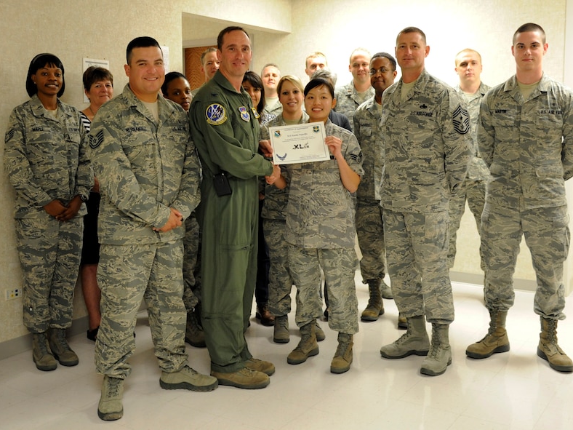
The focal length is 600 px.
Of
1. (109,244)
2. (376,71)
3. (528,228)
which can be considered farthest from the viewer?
(376,71)

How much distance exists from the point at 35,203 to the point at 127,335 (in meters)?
1.10

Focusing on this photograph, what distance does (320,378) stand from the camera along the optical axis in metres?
3.39

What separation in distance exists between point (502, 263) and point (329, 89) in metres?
1.50

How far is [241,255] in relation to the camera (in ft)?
10.7

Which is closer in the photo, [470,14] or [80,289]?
[80,289]

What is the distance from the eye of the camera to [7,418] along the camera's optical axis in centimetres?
298

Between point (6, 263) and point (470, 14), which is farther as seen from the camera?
point (470, 14)

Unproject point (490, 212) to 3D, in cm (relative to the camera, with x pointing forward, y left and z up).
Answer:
(367, -126, 1)

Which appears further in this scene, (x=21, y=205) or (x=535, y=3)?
(x=535, y=3)

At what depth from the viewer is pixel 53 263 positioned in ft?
12.3

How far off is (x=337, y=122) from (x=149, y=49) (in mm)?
1425

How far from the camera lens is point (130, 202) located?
115 inches

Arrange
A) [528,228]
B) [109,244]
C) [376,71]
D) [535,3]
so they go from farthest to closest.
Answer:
[535,3] → [376,71] → [528,228] → [109,244]

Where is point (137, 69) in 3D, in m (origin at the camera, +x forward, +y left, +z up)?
(3.02, 0.75, 0.73)

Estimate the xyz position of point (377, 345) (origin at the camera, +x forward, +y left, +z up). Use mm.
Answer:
(3909, -600, -860)

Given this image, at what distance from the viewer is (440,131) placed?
341 cm

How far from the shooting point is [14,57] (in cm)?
376

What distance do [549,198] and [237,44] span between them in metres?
1.99

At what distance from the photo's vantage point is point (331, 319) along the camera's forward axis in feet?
11.6

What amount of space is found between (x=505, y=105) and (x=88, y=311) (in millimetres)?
3073

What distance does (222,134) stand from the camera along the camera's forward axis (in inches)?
123

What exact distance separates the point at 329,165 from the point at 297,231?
42cm
